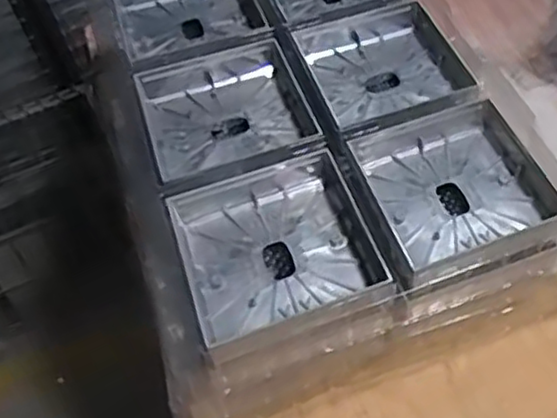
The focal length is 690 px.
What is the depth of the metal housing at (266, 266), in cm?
52.3
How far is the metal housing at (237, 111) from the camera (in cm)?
61.0
